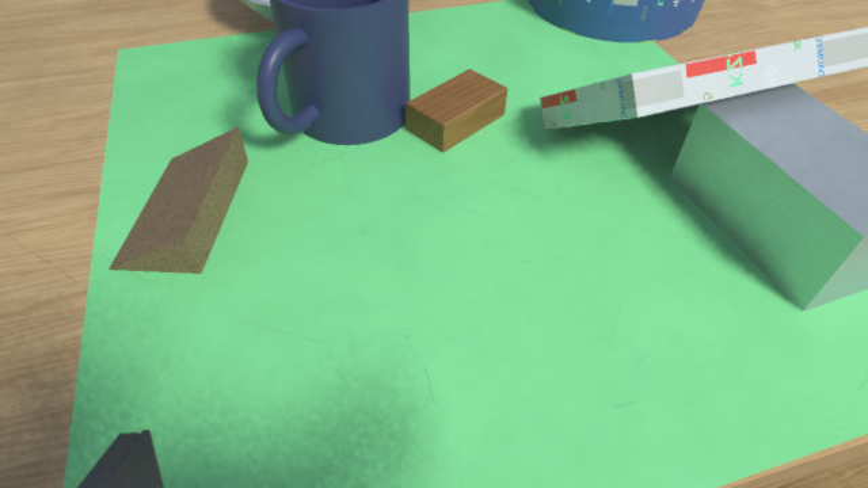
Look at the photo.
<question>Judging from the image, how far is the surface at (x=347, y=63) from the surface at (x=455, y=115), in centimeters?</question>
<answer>6.7</answer>
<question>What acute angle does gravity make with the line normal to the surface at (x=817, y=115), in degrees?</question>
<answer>0</answer>
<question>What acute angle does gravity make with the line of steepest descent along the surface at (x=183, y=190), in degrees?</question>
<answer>61</answer>
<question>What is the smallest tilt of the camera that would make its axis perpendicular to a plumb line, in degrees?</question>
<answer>47</answer>
